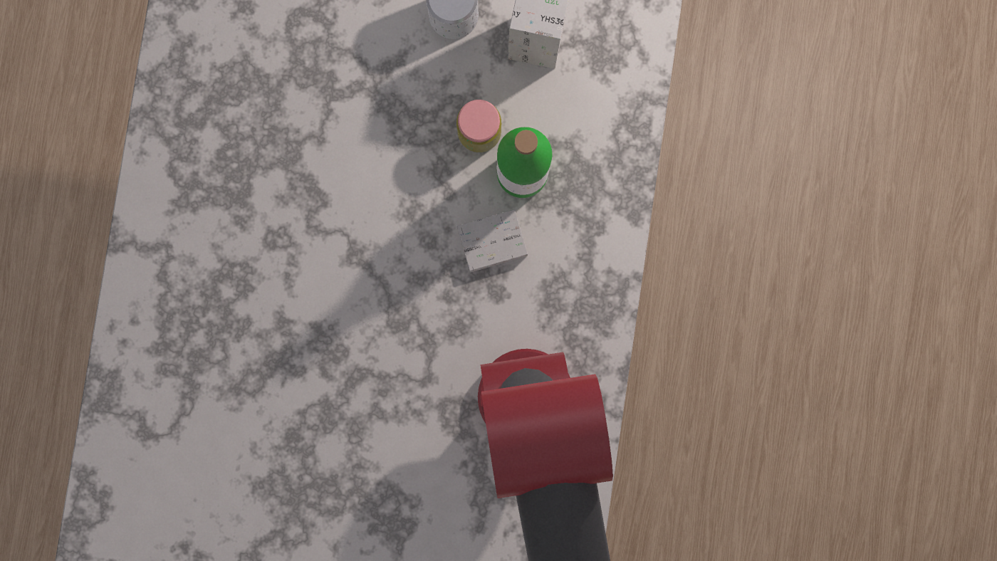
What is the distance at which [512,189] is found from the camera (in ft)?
7.96

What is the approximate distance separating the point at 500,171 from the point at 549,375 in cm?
29.9

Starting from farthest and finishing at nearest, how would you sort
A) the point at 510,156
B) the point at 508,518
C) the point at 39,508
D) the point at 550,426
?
the point at 39,508
the point at 508,518
the point at 510,156
the point at 550,426

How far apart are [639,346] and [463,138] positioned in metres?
1.04

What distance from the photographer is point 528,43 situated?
7.823 ft

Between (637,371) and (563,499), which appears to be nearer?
(563,499)

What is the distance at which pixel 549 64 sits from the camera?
249.6 cm

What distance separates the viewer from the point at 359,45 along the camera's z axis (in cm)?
252.1

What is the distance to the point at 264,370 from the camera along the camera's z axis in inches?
97.89

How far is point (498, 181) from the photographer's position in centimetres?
250.4

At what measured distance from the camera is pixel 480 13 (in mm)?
2525

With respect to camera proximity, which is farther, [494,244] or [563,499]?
[494,244]

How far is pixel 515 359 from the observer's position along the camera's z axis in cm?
245.3

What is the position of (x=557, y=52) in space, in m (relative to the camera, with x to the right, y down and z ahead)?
(0.084, -0.324, 2.401)

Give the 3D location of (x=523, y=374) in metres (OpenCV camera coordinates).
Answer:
(0.032, 0.120, 2.153)

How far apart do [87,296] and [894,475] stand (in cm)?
164.0

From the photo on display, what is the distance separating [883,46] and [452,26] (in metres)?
1.29
